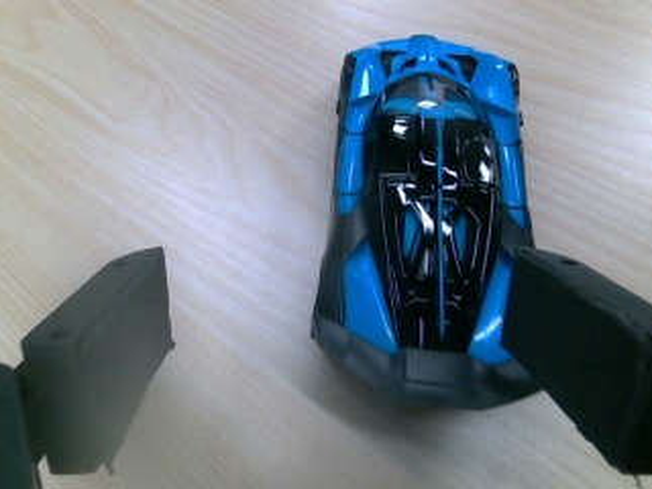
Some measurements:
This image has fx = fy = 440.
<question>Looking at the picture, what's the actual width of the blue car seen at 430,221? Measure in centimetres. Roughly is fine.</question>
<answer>about 6cm</answer>
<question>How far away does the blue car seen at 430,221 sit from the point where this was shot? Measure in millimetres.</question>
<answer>about 132mm</answer>
